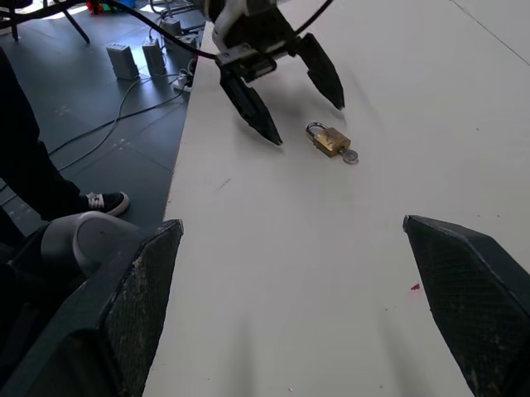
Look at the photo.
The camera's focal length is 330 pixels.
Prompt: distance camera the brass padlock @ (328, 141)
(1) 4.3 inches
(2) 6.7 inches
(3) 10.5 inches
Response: 3

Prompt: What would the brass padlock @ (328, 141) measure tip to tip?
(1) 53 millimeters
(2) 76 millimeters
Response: 1

